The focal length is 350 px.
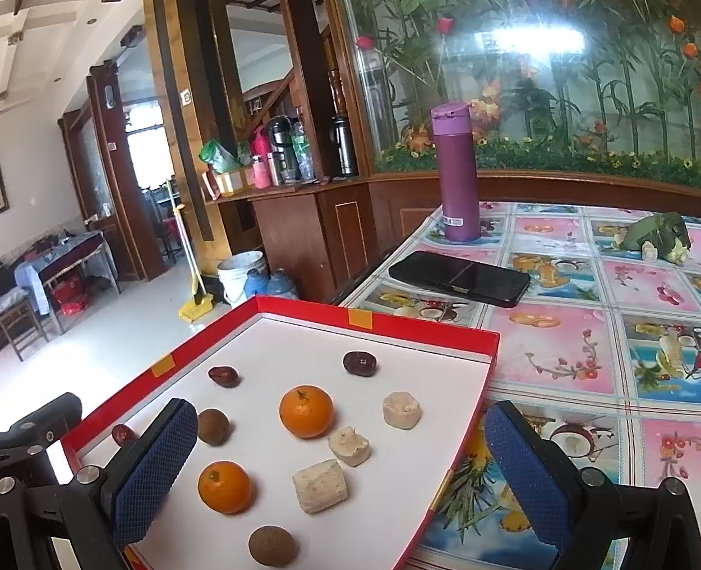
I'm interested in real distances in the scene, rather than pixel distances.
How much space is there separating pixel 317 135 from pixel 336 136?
0.364 feet

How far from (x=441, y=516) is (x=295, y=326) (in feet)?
0.79

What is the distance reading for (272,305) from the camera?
367mm

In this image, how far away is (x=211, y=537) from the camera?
0.14m

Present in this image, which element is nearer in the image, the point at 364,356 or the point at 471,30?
the point at 364,356

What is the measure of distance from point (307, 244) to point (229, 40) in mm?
1599

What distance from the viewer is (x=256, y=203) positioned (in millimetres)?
1703

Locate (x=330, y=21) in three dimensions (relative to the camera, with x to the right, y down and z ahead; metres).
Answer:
(-0.077, -1.209, 1.243)

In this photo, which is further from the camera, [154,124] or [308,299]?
[154,124]

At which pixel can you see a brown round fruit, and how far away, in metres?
(212, 426), 0.207 metres

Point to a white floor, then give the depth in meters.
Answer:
(116, 327), 2.353 meters

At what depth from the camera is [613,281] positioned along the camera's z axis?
1.126ft

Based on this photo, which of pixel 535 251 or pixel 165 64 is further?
pixel 165 64

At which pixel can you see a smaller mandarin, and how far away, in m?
(223, 486), 0.153 m

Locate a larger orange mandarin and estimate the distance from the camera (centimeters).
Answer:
[305,411], 20.0 centimeters

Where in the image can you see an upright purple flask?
(455,173)

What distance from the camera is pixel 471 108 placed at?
47.18 inches

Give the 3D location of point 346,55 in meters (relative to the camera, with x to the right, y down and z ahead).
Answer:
(-0.009, -1.040, 1.313)

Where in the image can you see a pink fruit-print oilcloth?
(665,353)

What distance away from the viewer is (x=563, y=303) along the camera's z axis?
0.33 meters

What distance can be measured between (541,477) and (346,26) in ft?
5.64

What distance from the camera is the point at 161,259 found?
133.56 inches

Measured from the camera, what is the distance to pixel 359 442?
7.36 inches
